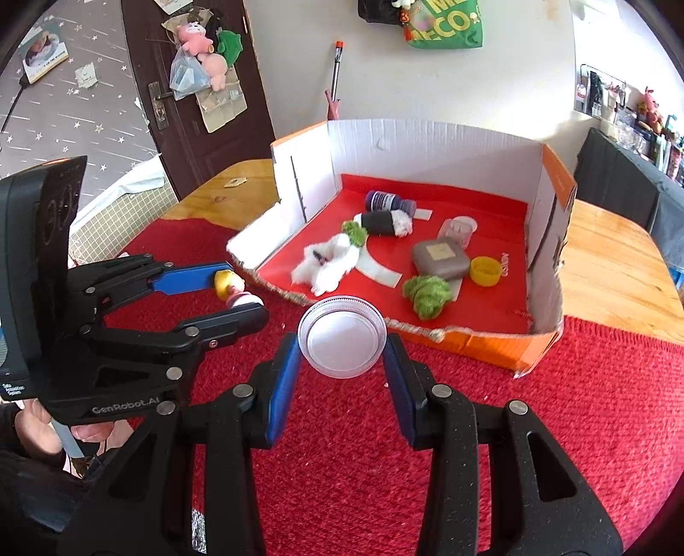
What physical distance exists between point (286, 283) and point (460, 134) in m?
0.250

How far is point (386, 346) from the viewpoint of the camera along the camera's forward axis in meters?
0.108

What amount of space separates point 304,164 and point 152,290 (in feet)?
0.736

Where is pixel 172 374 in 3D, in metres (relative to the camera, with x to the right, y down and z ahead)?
(-0.067, 0.040, 0.084)

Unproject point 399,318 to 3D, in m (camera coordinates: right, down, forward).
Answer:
(0.046, 0.036, 0.200)

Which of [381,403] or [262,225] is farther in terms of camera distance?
[262,225]

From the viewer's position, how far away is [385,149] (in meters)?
0.305

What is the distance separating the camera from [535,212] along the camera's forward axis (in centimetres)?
23.2

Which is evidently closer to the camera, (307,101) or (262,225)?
(262,225)

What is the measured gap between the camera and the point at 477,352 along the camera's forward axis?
0.147 metres

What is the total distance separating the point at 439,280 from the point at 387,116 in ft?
4.167

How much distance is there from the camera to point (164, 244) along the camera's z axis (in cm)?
37.0

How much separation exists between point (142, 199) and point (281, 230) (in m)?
1.048

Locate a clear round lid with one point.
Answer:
(342, 342)

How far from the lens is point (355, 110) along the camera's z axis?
1.213 meters

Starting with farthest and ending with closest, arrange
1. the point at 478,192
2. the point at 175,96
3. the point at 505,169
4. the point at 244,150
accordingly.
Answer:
the point at 244,150 > the point at 175,96 > the point at 478,192 > the point at 505,169

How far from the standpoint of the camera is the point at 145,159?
0.851 metres

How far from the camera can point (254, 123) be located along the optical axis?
1392 mm
